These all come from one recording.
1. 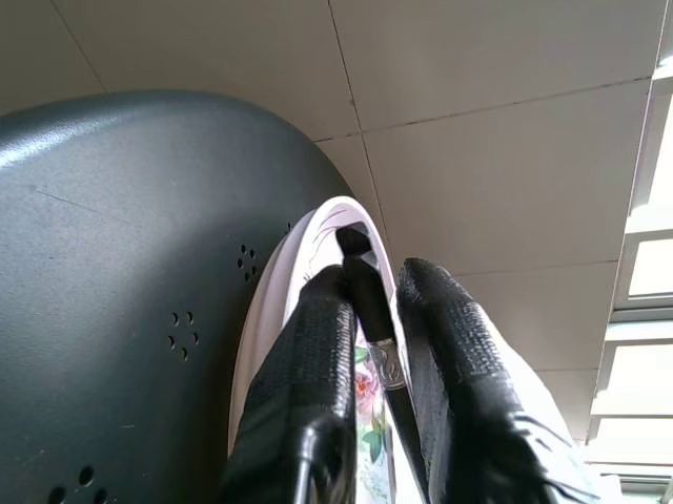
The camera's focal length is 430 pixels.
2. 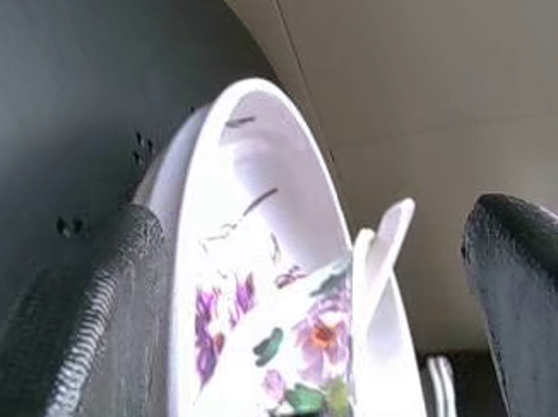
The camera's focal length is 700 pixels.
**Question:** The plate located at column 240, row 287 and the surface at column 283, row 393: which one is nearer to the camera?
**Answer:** surface at column 283, row 393

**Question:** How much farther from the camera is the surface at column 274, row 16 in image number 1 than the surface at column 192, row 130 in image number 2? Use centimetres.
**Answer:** 18.0

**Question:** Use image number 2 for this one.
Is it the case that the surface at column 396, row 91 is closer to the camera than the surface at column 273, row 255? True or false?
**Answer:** False

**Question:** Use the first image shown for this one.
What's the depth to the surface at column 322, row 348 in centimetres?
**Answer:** 6.6

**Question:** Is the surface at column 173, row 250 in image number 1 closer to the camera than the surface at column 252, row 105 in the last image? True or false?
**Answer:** True

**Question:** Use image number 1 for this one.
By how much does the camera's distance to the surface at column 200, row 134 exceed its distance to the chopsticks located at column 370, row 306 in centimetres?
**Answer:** 8.2

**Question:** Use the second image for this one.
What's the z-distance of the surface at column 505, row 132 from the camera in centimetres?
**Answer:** 50.3

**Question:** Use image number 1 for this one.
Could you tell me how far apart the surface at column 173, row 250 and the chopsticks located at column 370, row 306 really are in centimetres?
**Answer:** 8.7

